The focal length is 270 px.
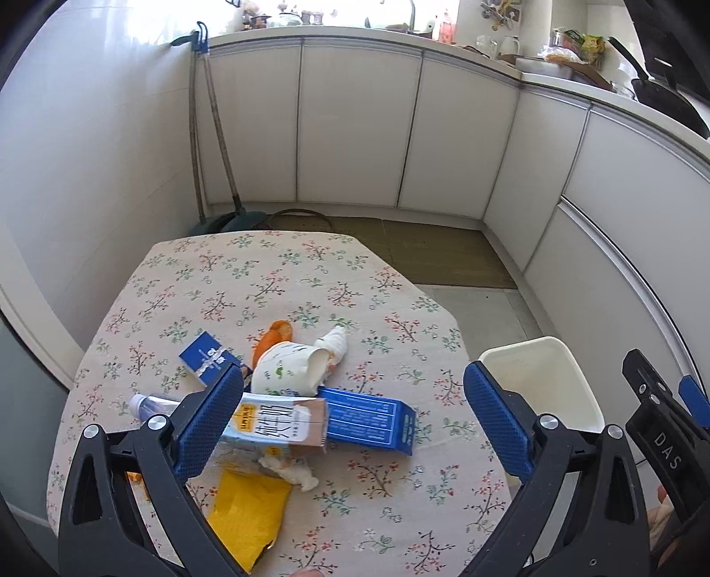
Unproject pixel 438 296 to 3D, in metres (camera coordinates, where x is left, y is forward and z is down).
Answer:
(-0.264, 0.839, 0.021)

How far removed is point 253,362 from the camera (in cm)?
31.3

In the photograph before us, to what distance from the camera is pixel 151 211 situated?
2.031 ft

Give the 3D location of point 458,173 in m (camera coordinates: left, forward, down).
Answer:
(-0.406, 0.954, -0.459)

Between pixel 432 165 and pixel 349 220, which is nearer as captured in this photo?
pixel 432 165

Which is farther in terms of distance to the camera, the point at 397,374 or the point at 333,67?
the point at 333,67

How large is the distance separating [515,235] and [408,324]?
730 millimetres

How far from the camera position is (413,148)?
0.89 m

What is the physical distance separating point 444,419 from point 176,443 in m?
0.31

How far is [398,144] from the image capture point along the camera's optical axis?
879 millimetres

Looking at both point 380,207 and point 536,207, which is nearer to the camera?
point 536,207

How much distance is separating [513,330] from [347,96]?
0.94m

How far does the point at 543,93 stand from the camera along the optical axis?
569 millimetres

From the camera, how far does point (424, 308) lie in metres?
0.44

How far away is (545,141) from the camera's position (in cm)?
62.9

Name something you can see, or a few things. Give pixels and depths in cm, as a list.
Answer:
- floral table (284, 284): 42.8 cm

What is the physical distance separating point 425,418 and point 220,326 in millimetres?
303

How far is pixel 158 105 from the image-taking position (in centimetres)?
50.0
